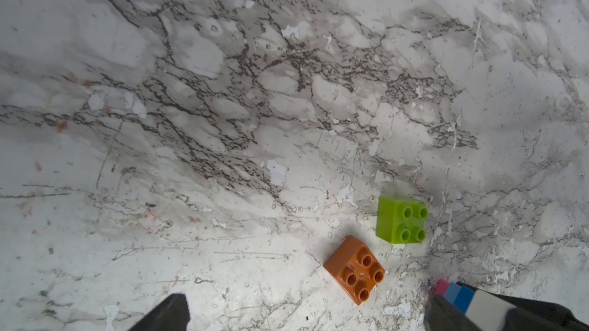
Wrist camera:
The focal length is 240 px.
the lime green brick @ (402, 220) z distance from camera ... 187 millimeters
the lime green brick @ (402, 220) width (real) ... 37 millimeters
